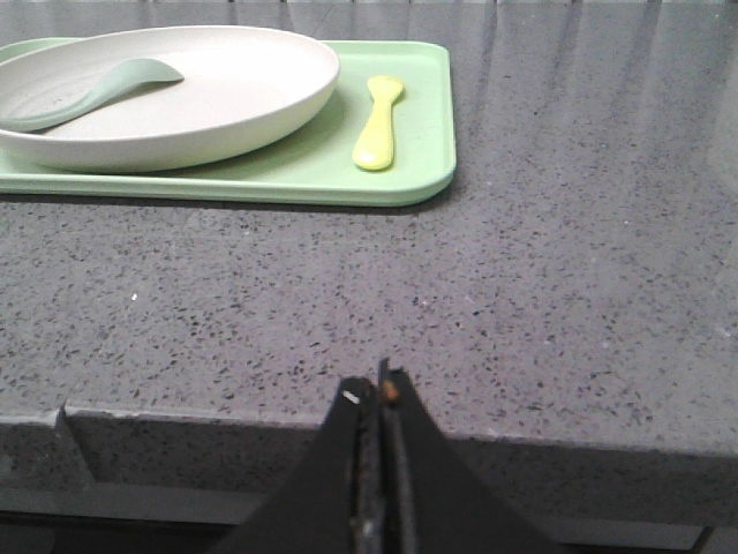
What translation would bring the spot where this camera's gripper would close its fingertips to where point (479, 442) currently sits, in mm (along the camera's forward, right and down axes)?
(54, 31, 21)

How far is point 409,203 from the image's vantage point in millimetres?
279

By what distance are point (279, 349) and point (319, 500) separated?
13.2 cm

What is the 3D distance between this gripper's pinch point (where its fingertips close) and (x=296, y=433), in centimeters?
6.6

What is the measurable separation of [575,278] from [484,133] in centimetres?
15.4

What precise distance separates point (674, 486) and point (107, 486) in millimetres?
182

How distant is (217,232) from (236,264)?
0.030 m

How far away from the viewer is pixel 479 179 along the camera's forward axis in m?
0.306

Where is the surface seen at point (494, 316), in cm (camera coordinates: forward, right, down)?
(21.4, 4.8, 2.0)

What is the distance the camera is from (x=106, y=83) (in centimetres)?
39.1

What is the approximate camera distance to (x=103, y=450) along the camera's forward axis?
0.608ft

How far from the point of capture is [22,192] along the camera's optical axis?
11.58 inches

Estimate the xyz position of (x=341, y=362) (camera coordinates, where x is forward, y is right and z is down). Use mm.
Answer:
(195, -8, 34)

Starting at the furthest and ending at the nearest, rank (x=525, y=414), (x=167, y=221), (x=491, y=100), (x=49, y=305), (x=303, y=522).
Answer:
(x=491, y=100) > (x=167, y=221) > (x=49, y=305) > (x=525, y=414) > (x=303, y=522)

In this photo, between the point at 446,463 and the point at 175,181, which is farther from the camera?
the point at 175,181

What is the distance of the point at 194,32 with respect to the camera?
1.488 feet

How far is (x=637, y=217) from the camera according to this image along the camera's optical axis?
27.0cm

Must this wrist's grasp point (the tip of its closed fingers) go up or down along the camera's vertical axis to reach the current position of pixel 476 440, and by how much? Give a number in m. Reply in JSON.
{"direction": "down", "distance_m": 0.021}

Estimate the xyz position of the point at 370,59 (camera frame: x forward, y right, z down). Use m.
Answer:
(0.487, 0.005, -0.174)

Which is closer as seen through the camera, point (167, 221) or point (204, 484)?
point (204, 484)

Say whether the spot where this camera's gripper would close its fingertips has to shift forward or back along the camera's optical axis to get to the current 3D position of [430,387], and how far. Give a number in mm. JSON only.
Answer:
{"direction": "forward", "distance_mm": 69}

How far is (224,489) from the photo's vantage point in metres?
0.190

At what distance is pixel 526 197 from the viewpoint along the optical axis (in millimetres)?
288

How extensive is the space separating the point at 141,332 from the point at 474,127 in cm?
24.7

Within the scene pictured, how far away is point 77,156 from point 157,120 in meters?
0.101

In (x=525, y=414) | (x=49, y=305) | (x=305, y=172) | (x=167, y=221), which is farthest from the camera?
(x=305, y=172)

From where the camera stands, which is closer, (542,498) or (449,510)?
(449,510)
